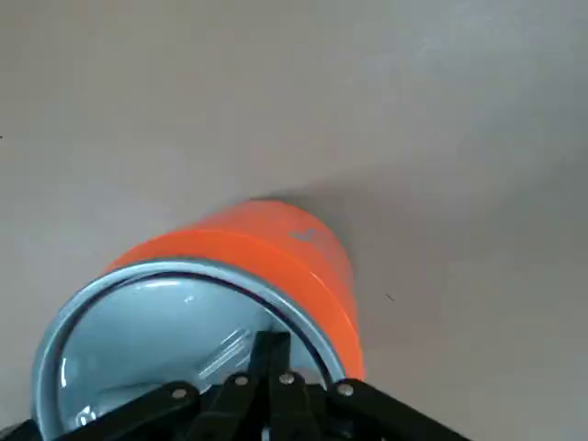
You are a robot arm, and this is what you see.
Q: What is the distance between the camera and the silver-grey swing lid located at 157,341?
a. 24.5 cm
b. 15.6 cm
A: b. 15.6 cm
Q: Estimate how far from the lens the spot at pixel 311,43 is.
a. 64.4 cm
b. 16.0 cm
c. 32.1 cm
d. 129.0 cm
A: c. 32.1 cm
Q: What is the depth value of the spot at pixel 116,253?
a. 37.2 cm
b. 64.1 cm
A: a. 37.2 cm
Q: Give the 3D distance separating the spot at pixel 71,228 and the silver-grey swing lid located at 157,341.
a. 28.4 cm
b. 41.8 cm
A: a. 28.4 cm
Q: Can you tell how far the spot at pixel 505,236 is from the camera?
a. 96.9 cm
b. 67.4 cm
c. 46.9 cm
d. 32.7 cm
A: d. 32.7 cm
